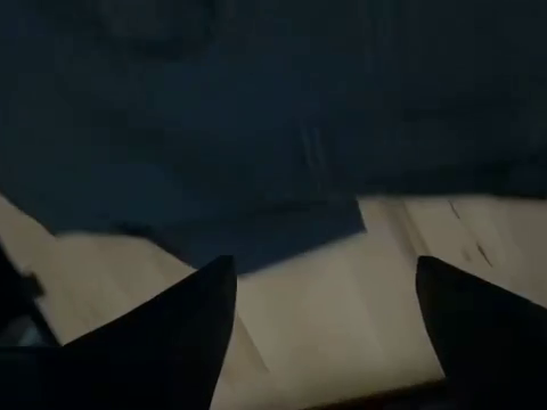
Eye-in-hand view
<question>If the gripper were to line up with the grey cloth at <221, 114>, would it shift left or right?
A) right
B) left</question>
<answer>B) left</answer>
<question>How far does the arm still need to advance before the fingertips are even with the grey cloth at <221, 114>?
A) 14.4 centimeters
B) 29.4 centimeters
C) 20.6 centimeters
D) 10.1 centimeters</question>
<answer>A) 14.4 centimeters</answer>
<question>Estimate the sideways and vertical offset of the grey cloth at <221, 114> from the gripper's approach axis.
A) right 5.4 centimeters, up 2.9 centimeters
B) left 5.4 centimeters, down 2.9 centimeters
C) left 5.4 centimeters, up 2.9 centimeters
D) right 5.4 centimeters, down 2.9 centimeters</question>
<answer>C) left 5.4 centimeters, up 2.9 centimeters</answer>
